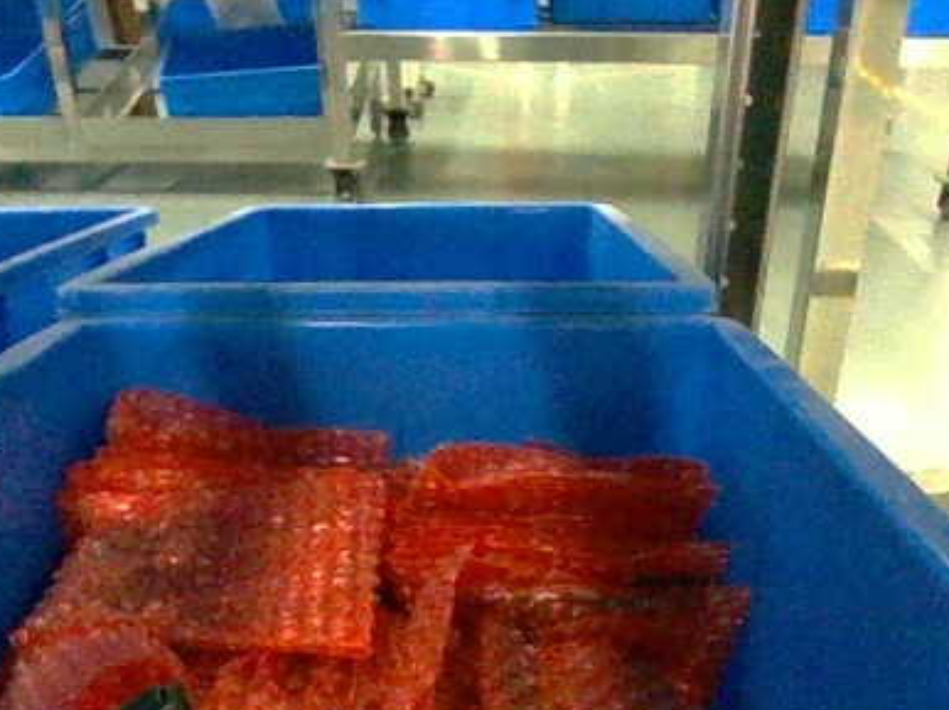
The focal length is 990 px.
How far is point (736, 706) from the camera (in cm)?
40.7
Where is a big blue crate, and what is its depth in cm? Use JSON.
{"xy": [406, 259], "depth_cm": 93.6}
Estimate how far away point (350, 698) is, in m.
0.347
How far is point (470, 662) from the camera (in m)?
0.385
